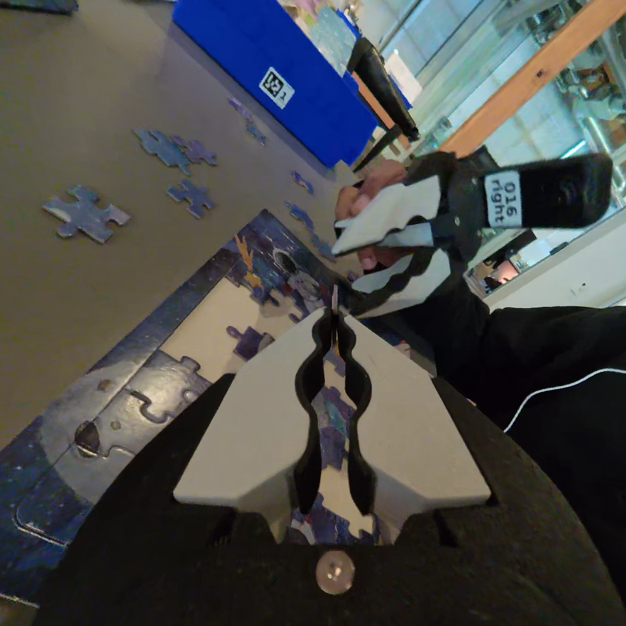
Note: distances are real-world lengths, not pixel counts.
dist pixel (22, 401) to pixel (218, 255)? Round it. Around 14 cm
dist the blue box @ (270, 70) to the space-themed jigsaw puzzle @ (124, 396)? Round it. Around 50 cm
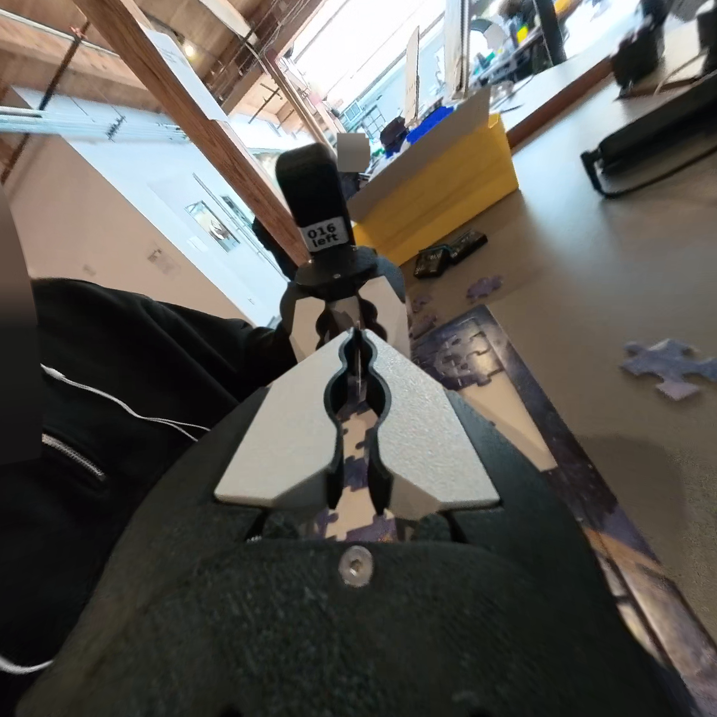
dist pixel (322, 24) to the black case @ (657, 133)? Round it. Around 651 cm
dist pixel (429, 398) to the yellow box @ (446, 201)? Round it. Around 45 cm
